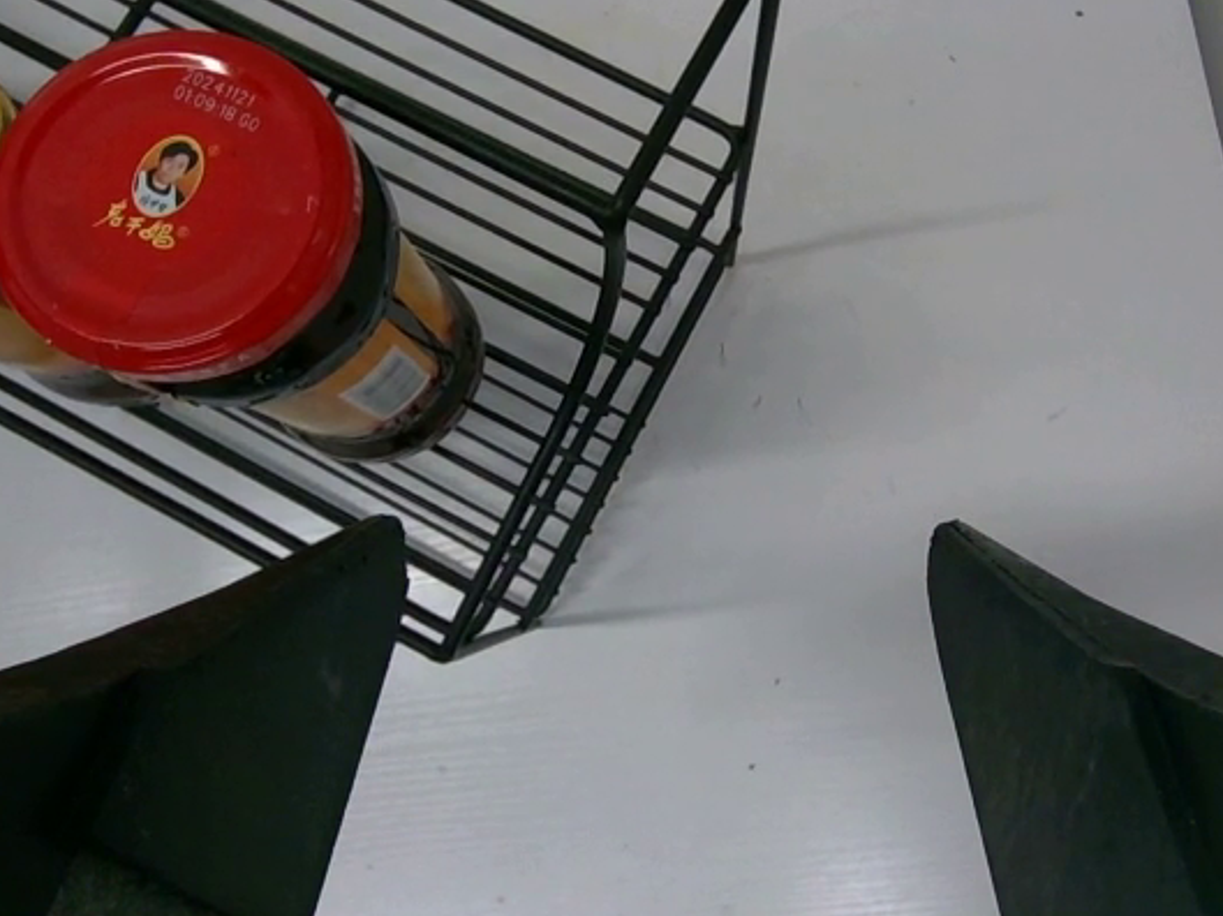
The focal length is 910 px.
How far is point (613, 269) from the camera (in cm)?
21.4
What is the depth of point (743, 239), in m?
0.449
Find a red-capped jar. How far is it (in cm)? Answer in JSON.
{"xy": [193, 227], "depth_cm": 16.0}
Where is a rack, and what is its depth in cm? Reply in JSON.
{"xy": [525, 128], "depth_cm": 45.3}
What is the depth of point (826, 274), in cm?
44.6
